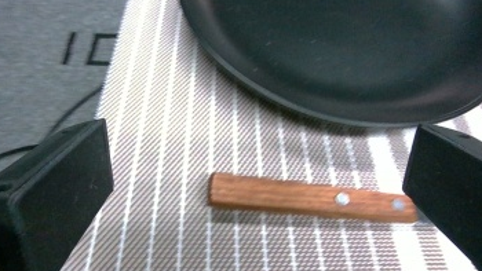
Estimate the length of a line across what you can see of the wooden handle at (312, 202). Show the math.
Physical size ≈ 1.4 cm
Opposite edges: (311, 215), (314, 184)
Apparent size = √((314 − 311)² + (215 − 184)²) = 31 px
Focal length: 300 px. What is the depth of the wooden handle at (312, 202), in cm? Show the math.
Depth = focal length × physical size / apparent size = 300 × 1.4 / 31 = 13.5 cm
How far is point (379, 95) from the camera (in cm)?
17.7
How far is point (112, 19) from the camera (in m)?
1.07
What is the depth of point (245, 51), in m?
0.19
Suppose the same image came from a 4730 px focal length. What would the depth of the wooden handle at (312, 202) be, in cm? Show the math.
Depth = focal length × physical size / apparent size = 4730 × 1.4 / 31 = 213.6 cm
